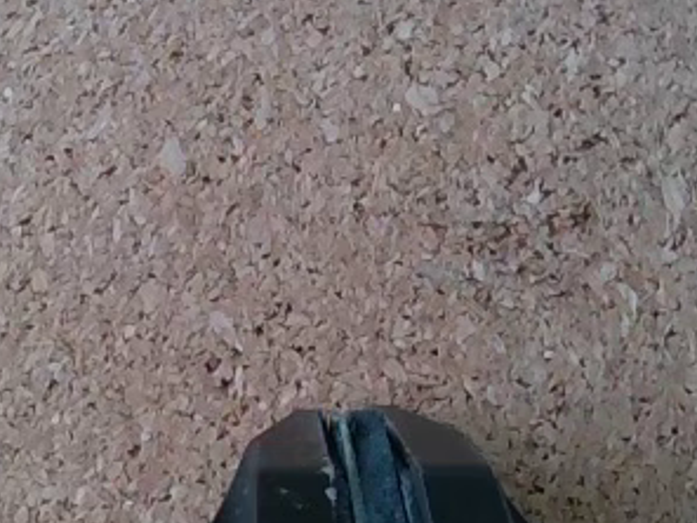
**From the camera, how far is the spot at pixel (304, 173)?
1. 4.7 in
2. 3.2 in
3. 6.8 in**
1.

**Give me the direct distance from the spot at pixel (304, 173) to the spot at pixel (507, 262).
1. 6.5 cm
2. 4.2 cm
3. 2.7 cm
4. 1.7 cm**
3.

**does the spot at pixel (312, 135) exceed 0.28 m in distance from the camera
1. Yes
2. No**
2.

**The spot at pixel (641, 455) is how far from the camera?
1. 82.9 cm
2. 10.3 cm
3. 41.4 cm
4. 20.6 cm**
2.

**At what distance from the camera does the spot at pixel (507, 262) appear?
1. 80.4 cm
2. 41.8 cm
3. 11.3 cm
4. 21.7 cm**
3.

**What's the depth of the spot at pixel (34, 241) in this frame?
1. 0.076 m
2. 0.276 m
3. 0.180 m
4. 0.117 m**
4.

